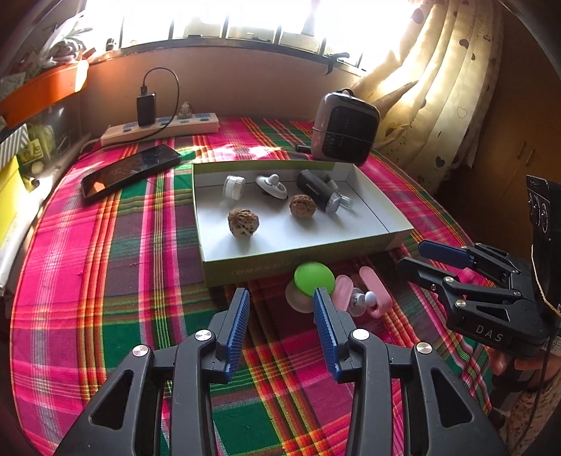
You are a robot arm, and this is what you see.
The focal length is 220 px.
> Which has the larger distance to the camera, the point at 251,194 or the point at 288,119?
the point at 288,119
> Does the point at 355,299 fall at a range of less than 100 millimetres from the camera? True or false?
false
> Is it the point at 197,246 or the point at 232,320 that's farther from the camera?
the point at 197,246
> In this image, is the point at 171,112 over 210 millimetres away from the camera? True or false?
true
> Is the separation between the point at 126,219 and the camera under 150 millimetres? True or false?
false
